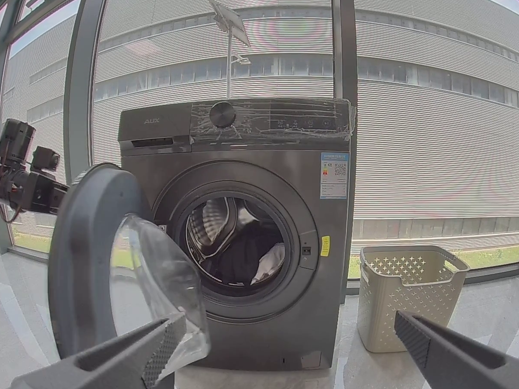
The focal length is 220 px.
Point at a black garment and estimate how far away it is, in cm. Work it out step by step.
Pixel: (235, 264)
Edge pixels: (233, 239), (257, 268)
Size in pixels = √((257 - 233)² + (268 - 239)²) = 38 px
Actual size ≈ 11.1 cm
Distance from the camera = focal length · actual size / size in pixels = 220 · 11.1 / 38 = 64.3 cm
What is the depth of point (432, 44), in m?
0.920
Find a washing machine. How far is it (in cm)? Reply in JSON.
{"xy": [243, 179], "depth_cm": 52.9}
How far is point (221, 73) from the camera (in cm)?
100.0
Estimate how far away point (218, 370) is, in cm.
65.3
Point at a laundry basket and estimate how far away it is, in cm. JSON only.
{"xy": [433, 285], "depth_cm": 64.1}
